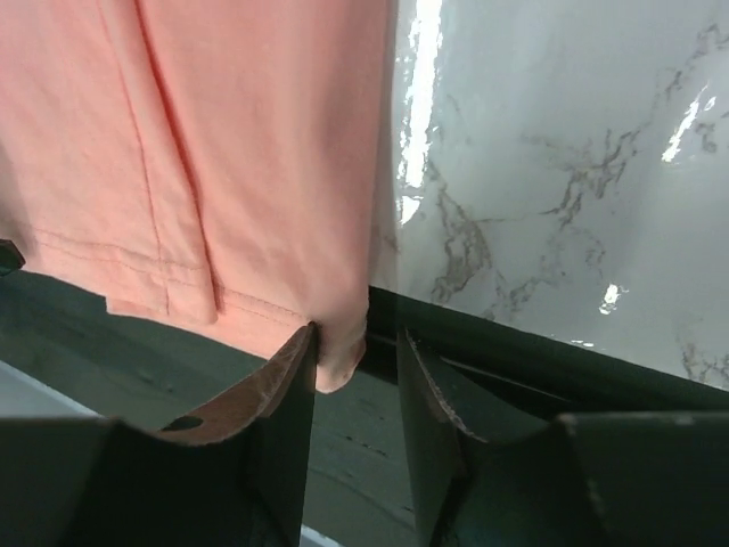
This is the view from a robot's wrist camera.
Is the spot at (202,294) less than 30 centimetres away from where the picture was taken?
Yes.
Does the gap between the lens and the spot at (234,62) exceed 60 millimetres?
Yes.
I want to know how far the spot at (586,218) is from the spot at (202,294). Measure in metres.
0.131 metres.
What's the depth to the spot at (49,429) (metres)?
0.034 metres.
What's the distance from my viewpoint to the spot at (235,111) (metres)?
0.131 metres.
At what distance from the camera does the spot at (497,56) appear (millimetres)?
98 millimetres.
